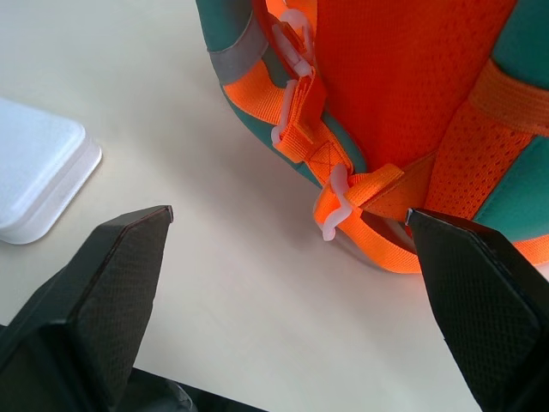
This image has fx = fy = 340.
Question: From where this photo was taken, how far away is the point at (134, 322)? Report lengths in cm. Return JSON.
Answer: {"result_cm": 7.3}

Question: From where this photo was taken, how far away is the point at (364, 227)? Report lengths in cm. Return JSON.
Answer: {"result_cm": 14.6}

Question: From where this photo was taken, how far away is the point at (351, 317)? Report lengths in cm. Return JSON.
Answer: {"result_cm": 16.5}

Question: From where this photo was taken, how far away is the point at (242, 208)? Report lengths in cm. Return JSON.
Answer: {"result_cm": 20.3}

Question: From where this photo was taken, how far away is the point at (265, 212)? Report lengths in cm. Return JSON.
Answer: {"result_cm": 20.0}

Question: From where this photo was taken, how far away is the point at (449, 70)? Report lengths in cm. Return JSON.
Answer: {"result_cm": 8.9}

